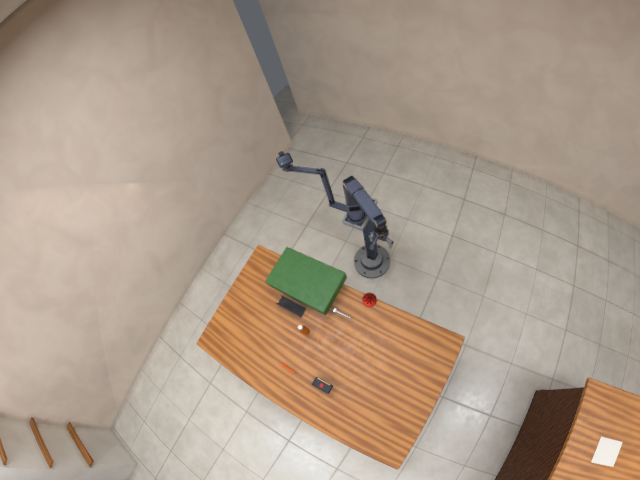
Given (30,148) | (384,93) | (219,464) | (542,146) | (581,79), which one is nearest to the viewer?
(30,148)

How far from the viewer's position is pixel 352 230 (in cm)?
303.8

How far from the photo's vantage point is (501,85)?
2.177m

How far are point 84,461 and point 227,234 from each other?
10.472 feet

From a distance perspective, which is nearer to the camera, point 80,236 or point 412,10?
point 80,236

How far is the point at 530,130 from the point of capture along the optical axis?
2.369 m

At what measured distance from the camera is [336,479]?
1.891m

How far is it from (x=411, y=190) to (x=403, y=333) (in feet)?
6.286

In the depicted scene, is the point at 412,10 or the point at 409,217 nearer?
the point at 412,10

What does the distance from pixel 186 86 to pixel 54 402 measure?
135.12 inches

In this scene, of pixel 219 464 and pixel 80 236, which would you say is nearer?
pixel 80 236

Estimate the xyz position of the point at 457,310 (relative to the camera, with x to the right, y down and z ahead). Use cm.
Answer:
(126.5, 64.9, 239.1)

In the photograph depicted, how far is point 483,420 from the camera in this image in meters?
1.858

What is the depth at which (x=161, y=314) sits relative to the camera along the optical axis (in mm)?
2871

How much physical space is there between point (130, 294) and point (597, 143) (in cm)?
506.2

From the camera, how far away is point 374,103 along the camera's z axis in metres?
3.342

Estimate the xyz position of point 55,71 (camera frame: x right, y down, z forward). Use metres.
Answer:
(-1.822, -1.161, 1.130)

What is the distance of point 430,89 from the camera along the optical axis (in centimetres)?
272.7

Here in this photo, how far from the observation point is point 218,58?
2.320m

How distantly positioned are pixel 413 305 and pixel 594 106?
106.82 inches

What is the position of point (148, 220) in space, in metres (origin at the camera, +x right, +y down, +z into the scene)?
(-1.619, -0.184, 2.385)

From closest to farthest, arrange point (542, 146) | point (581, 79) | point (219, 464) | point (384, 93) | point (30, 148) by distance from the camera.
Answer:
point (30, 148), point (581, 79), point (219, 464), point (542, 146), point (384, 93)

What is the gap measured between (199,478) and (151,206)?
9.147ft
